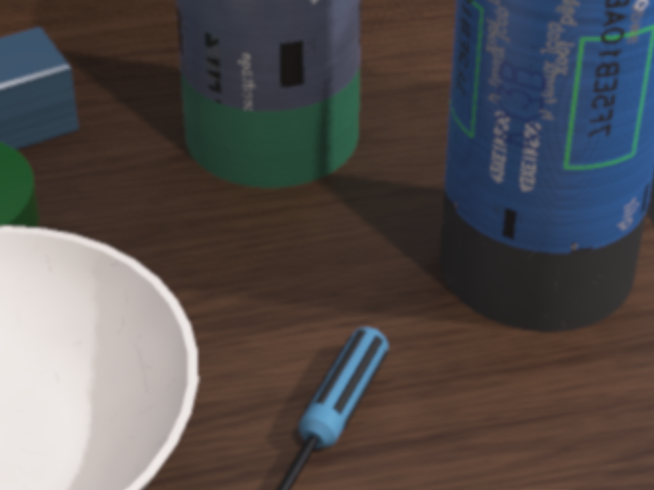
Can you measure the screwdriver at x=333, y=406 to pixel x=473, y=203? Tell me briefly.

Pixel x=473, y=203 lies at a distance from the screwdriver at x=333, y=406 of about 89 mm.

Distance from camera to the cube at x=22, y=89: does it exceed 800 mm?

No.

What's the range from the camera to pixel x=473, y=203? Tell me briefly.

The distance from the camera to pixel x=473, y=203 is 527 mm.

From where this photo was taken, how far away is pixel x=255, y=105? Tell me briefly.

From where the picture was taken, pixel x=255, y=105 is about 584 mm away.

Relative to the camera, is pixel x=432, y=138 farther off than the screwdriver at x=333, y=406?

Yes.

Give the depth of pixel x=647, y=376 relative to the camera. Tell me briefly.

The z-distance from the camera to pixel x=647, y=376 is 533 mm.

